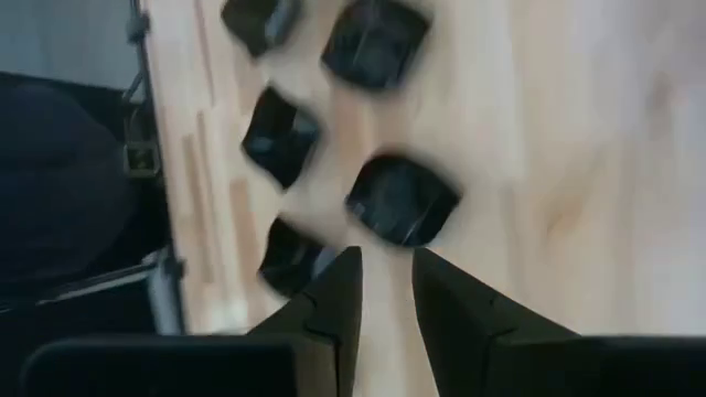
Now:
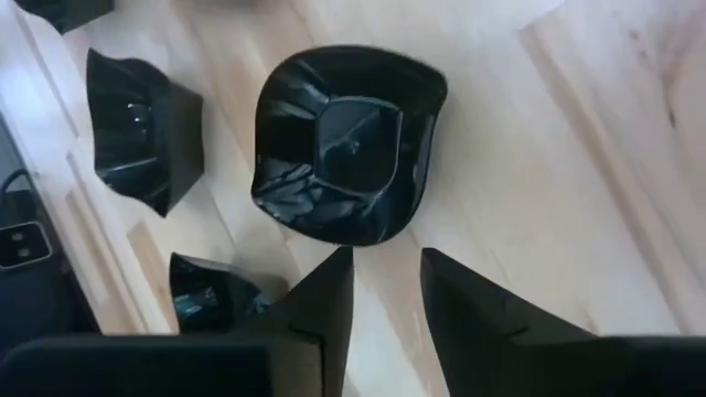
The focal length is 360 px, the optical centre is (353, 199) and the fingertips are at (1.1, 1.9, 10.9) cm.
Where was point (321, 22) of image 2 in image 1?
[412, 127]
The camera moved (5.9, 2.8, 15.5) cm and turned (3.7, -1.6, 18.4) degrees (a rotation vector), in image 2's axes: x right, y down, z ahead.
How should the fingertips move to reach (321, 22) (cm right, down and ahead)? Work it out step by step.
In image 1: (412, 127)
Lens distortion: small
Corrected for the turn = (412, 127) rotated by (-3.7, 1.6, -18.4) degrees = (400, 134)
Parallax in y = 134 - 22 = 112 px
Pixels from centre = 134 - 199 = -65 px
Depth = (focal length * move down - pixels from centre * move ahead) / parallax = (360 * 2.8 - (-65) * 15.5) / 112 = (1008 - (-1007.5)) / 112 = 2015.5 / 112 = 18.0 cm
Right of the camera = (x - centre x) * depth / focal length = (321 - 353) * 18.0 / 360 = -1.6 cm
Down from the camera = (y - centre y) * depth / focal length = (22 - 199) * 18.0 / 360 = -8.8 cm
From the fingertips = (right, down, depth) - fingertips = (-1.6, -8.8, 18.0) - (1.1, 1.9, 10.9) = (-2.7, -10.7, 7.1) cm
Between the fingers? no
